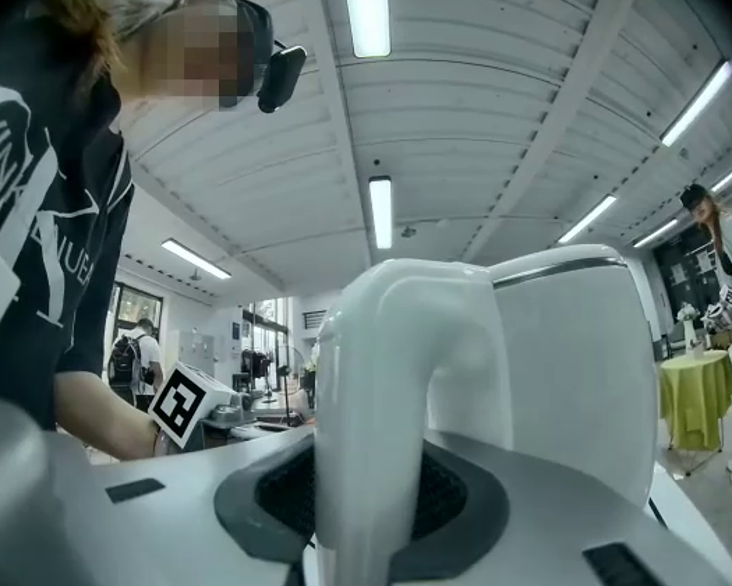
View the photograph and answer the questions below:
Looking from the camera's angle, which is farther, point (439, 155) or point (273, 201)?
point (273, 201)

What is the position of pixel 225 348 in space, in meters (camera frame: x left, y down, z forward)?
(3.215, 1.190, 4.118)

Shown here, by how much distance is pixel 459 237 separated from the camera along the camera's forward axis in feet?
11.522

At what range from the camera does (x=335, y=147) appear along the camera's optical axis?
1834mm

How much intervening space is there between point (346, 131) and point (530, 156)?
198.8 cm

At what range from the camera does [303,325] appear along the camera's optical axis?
4964 mm

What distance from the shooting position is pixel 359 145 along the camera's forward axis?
1851 millimetres

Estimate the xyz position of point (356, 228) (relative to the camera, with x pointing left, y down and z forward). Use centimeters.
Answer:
(14.0, -95.1, 303.6)

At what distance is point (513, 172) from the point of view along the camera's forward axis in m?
2.124

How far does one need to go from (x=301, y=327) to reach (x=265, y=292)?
4.022 ft

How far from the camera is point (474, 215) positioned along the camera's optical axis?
2949 millimetres

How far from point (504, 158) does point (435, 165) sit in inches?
31.76

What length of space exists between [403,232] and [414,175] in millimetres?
724

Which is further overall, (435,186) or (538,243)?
(538,243)

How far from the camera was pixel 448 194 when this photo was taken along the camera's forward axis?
2.552 metres

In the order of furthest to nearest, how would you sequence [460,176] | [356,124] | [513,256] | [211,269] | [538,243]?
[513,256]
[538,243]
[211,269]
[460,176]
[356,124]

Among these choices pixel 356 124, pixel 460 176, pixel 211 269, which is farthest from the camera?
pixel 211 269

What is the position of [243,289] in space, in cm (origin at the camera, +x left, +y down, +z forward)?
(265.9, -12.2, 418.1)

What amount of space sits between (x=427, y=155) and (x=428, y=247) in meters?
1.978

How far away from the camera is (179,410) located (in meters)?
0.140

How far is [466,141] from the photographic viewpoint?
181.0 cm

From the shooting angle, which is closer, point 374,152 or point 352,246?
point 374,152

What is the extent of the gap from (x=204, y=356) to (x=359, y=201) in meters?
4.159
